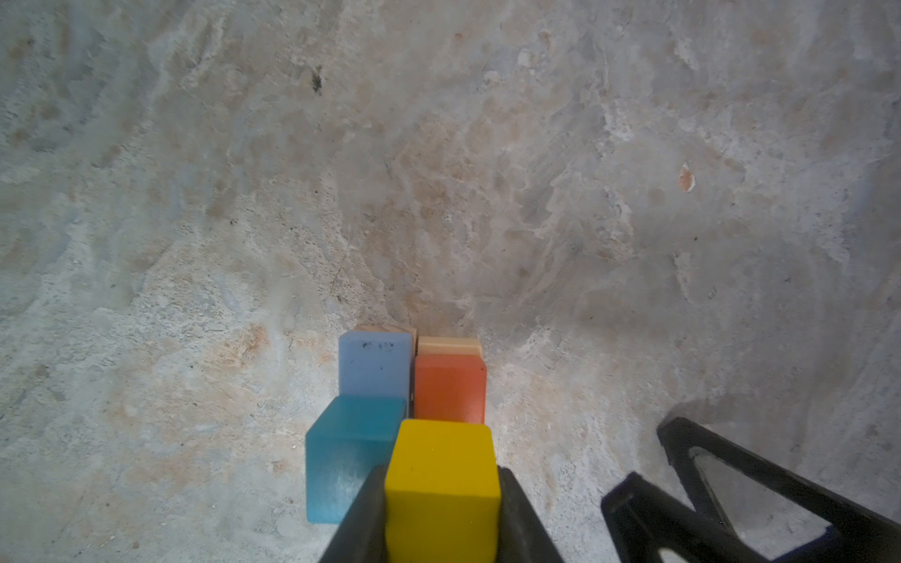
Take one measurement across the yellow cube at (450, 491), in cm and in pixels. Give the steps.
True span: about 2.8 cm
Opposite edges: (385, 491), (500, 491)
Apparent span = 500 - 385 = 115 px
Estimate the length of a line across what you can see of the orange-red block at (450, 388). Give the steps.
True span: about 2.9 cm
Opposite edges: (414, 387), (485, 390)
Apparent span = sqrt((485 - 414)^2 + (390 - 387)^2) = 71 px
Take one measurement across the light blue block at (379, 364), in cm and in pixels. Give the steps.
True span: about 3.0 cm
Opposite edges: (339, 363), (411, 366)
Apparent span = sqrt((411 - 339)^2 + (366 - 363)^2) = 72 px
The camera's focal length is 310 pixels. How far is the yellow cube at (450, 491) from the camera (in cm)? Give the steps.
Depth = focal length * true span / apparent span = 310 * 2.8 / 115 = 7.5 cm
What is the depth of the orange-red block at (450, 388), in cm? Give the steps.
Depth = focal length * true span / apparent span = 310 * 2.9 / 71 = 12.7 cm
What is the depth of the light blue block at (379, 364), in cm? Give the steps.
Depth = focal length * true span / apparent span = 310 * 3.0 / 72 = 12.9 cm
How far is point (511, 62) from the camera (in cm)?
14.3
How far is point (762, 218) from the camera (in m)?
0.155
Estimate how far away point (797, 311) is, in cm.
16.1
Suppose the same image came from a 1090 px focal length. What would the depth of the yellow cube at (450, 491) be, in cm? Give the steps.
Depth = focal length * true span / apparent span = 1090 * 2.8 / 115 = 26.5 cm
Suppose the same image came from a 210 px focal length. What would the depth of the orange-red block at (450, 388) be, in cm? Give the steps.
Depth = focal length * true span / apparent span = 210 * 2.9 / 71 = 8.6 cm
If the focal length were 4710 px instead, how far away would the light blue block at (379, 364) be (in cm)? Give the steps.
Depth = focal length * true span / apparent span = 4710 * 3.0 / 72 = 196.2 cm
